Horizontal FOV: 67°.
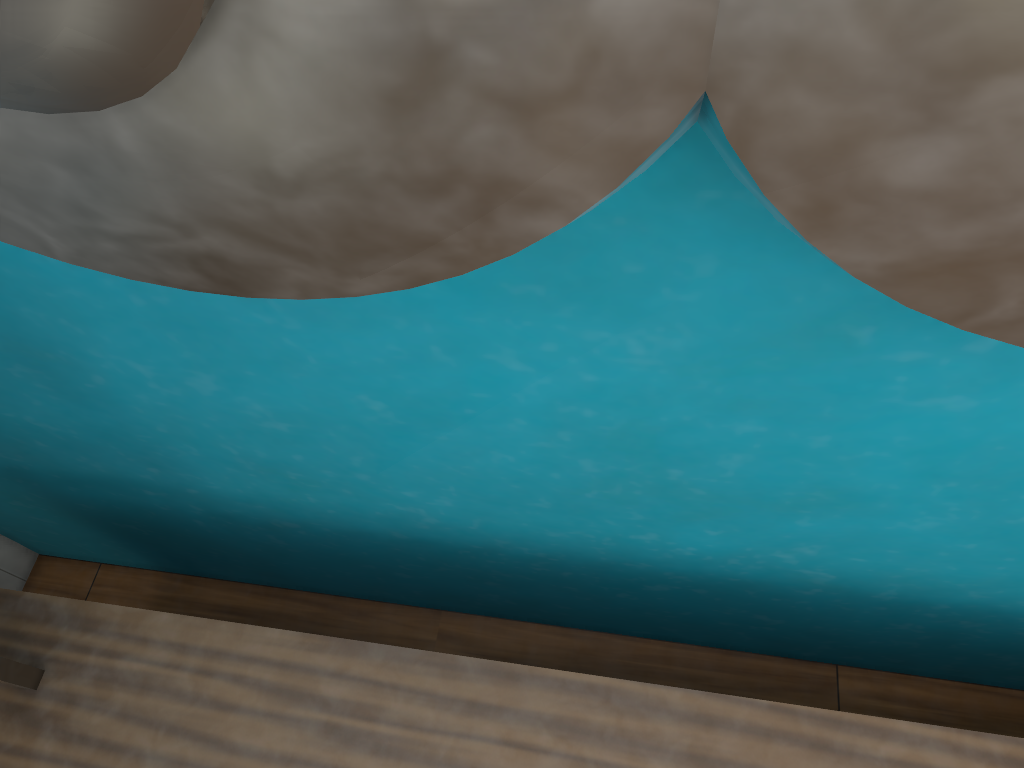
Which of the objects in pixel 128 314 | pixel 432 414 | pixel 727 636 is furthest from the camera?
pixel 727 636

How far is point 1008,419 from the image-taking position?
84.6 cm

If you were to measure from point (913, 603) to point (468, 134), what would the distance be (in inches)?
54.69

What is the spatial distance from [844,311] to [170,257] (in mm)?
582

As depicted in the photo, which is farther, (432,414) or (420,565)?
(420,565)

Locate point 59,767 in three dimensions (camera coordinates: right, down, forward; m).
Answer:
(-0.681, 0.577, 1.168)

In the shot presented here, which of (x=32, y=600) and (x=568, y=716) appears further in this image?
(x=32, y=600)

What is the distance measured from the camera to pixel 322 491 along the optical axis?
54.92 inches

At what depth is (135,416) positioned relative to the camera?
4.019ft

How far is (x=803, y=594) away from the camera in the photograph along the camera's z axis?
1.48 m

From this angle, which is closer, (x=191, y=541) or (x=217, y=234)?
(x=217, y=234)

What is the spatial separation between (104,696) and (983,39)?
1.38 metres

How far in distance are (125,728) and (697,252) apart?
111.2 cm

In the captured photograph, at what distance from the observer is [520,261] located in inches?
29.14

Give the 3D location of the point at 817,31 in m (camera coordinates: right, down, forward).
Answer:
(0.126, -0.145, 0.319)

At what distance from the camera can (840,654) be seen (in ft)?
5.98

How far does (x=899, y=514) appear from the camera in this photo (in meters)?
1.10

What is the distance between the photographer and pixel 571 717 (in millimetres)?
1142

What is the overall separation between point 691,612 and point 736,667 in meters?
0.34

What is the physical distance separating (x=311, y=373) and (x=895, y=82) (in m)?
0.81

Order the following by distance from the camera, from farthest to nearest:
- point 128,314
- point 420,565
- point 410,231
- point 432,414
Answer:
1. point 420,565
2. point 432,414
3. point 128,314
4. point 410,231

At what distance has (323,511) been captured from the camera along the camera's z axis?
4.900 feet

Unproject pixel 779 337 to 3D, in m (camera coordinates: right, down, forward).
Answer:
(0.269, -0.047, 0.781)
